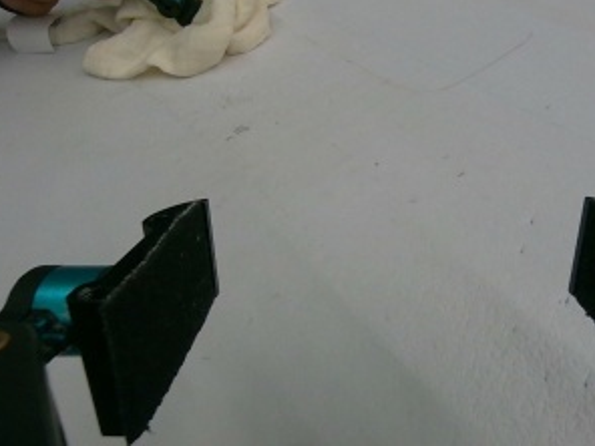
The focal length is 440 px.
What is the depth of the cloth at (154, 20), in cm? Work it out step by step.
Physical size ≈ 16.4 cm
Edges: (52, 26), (269, 14)
Apparent size = √((269 - 52)² + (26 - 14)²) = 217 px
Distance from the camera = focal length × physical size / apparent size = 440 × 16.4 / 217 = 33.3 cm
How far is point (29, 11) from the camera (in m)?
0.315
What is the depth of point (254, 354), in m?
0.161
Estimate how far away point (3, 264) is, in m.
0.192
